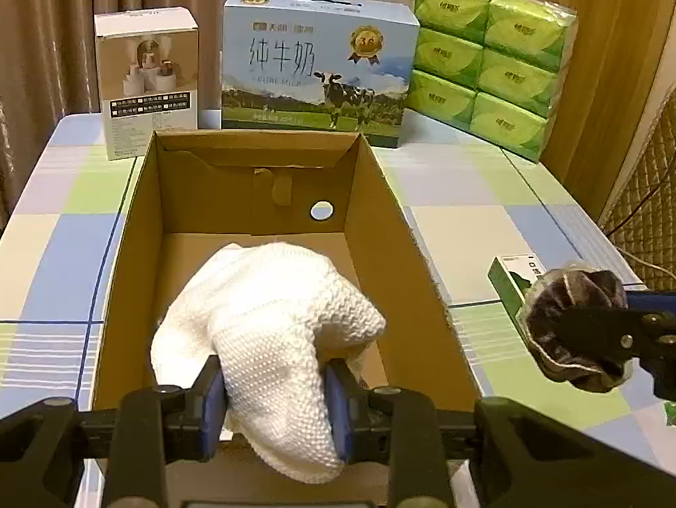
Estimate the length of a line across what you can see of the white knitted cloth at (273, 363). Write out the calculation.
Physical span ≈ 5.4 cm
Endpoints: (232, 420), (339, 275)
Apparent span = √((339 − 232)² + (420 − 275)²) = 180 px
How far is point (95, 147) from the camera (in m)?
0.690
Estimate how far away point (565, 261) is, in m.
0.559
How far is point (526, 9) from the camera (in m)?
0.621
